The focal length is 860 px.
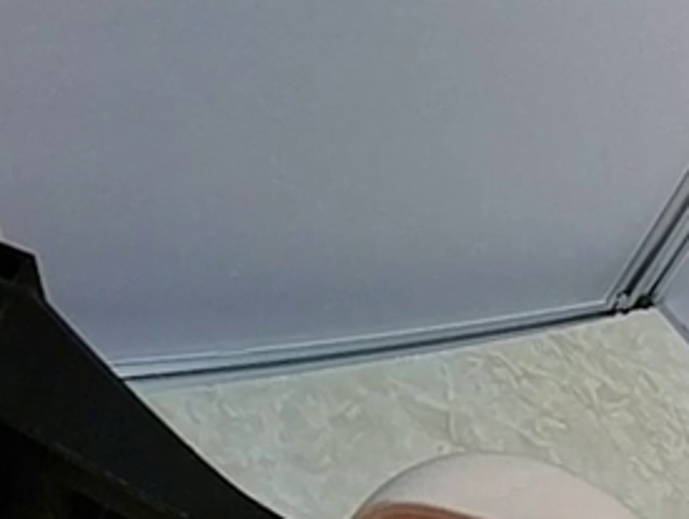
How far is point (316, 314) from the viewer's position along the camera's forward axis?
0.627 meters

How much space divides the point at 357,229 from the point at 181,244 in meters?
0.125

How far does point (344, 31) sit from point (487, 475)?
0.388m

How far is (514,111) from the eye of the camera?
1.868 feet

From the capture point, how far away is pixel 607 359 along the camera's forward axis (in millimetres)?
684

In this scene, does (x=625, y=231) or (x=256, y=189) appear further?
(x=625, y=231)

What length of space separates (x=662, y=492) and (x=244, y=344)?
32.0 centimetres

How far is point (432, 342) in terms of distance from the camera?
663 millimetres

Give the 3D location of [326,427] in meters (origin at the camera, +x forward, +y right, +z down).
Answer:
(0.541, -0.012, 0.107)

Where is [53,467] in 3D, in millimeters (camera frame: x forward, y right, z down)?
(113, -40, 29)

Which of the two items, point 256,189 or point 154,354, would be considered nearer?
point 256,189

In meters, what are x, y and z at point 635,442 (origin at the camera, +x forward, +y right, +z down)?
(0.616, 0.217, 0.143)

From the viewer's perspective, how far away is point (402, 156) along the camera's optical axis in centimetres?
55.2

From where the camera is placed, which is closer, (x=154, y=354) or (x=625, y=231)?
(x=154, y=354)

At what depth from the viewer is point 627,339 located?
710 millimetres

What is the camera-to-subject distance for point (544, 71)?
55.4 cm

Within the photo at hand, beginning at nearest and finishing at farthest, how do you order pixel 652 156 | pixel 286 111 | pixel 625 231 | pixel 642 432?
1. pixel 286 111
2. pixel 642 432
3. pixel 652 156
4. pixel 625 231

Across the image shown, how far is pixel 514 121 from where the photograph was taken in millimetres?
577

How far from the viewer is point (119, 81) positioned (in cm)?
42.5

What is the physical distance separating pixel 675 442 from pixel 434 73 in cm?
34.8

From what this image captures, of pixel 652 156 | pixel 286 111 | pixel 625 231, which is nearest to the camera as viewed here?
pixel 286 111

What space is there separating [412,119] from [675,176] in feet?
1.028

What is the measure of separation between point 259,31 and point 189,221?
5.11 inches
